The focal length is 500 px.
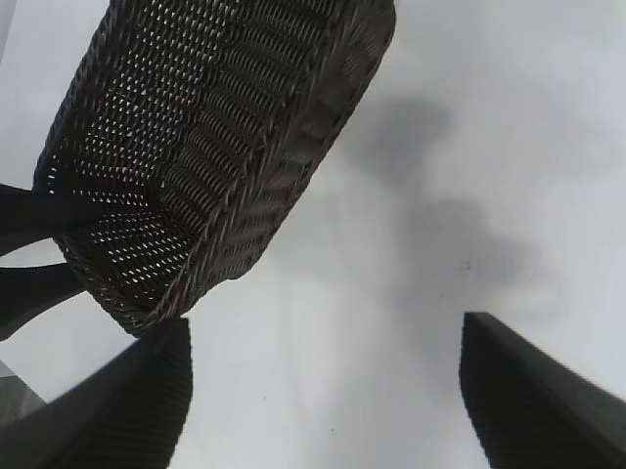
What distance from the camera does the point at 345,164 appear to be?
1.115ft

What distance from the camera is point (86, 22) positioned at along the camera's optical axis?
0.530 m

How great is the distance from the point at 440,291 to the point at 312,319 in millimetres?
89

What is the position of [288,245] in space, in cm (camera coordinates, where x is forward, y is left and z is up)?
(35.3, 2.0, -1.5)

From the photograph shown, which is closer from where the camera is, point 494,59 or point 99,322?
point 494,59

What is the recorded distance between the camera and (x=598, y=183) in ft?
0.858

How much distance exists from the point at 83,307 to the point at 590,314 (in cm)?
45.1

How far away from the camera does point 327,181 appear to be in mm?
345

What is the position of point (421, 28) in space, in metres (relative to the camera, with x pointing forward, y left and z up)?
(0.331, -0.069, 0.128)

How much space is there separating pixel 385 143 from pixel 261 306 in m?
0.144

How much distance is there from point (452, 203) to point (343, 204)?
0.073 meters

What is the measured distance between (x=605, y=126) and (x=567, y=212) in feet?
0.161

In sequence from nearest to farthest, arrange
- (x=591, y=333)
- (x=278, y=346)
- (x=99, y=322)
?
(x=591, y=333) → (x=278, y=346) → (x=99, y=322)

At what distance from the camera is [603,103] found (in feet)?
0.880

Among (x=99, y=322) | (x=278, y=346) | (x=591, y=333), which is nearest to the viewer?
(x=591, y=333)

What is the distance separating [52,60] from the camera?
1.804 feet

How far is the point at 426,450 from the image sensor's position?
0.928 feet

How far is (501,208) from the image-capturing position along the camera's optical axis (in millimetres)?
283

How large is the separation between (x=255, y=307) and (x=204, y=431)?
107mm

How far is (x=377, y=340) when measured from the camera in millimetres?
308

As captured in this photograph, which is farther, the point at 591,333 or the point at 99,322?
the point at 99,322

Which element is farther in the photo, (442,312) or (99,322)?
(99,322)

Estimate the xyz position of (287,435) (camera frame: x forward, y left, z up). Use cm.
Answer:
(33.9, 1.9, -14.2)
